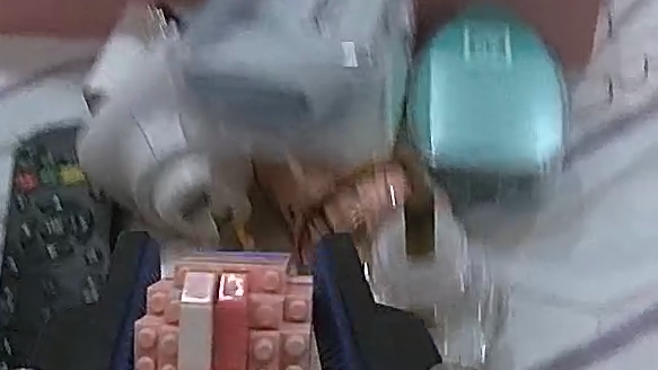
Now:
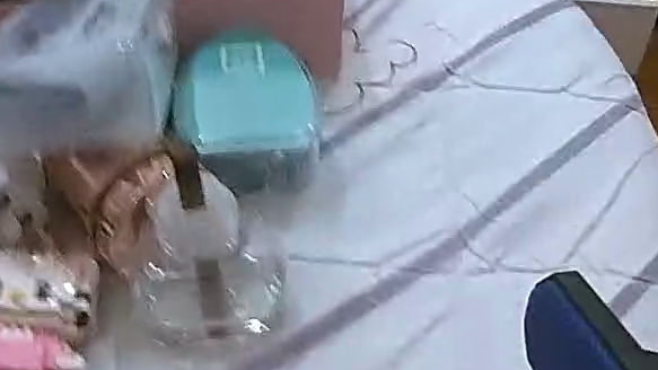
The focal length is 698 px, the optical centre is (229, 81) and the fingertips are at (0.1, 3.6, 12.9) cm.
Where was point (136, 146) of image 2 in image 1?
[361, 157]
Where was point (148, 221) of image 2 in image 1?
[367, 258]
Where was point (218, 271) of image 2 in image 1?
[433, 311]
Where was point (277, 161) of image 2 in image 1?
[514, 178]
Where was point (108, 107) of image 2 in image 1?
[333, 118]
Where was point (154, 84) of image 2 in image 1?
[388, 84]
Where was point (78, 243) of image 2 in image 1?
[282, 248]
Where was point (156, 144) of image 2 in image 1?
[385, 155]
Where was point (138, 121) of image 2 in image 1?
[366, 133]
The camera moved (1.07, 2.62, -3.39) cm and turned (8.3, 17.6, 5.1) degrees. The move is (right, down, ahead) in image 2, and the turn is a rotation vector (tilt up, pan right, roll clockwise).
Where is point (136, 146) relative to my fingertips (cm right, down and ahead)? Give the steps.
In image 1: (361, 157)
Lens distortion: small
With the camera's turn undone = (361, 157) rotated by (-8.3, -17.6, -5.1) degrees = (156, 258)
Shift in y = 258 - 146 = 112 px
Pixels from centre = 258 - 81 = 177 px
Depth = (focal length * move down - pixels from centre * move ahead) / shift = (698 * 2.62 - 177 * (-3.39)) / 112 = (1828.76 - (-600.03)) / 112 = 2428.79 / 112 = 21.7 cm
Right of the camera = (x - centre x) * depth / focal length = (136 - 229) * 21.7 / 698 = -2.9 cm
Down from the camera = (y - centre y) * depth / focal length = (146 - 81) * 21.7 / 698 = 2.0 cm
From the fingertips = (right, down, depth) - fingertips = (-2.9, 2.0, 21.7) - (0.1, 3.6, 12.9) = (-3.0, -1.6, 8.8) cm
Between the fingers? no
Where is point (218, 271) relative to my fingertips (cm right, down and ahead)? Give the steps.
In image 1: (433, 311)
Lens distortion: significant, but it mostly cancels in the depth
With the camera's turn undone = (433, 311) rotated by (-8.3, -17.6, -5.1) degrees = (242, 406)
Shift in y = 406 - 271 = 135 px
Pixels from centre = 406 - 81 = 325 px
Depth = (focal length * move down - pixels from centre * move ahead) / shift = (698 * 2.62 - 325 * (-3.39)) / 135 = (1828.76 - (-1101.75)) / 135 = 2930.51 / 135 = 21.7 cm
Right of the camera ~ -0.4 cm
Down from the camera ~ 6.1 cm
From the fingertips = (right, down, depth) - fingertips = (-0.4, 6.1, 21.7) - (0.1, 3.6, 12.9) = (-0.5, 2.5, 8.8) cm
Between the fingers? no
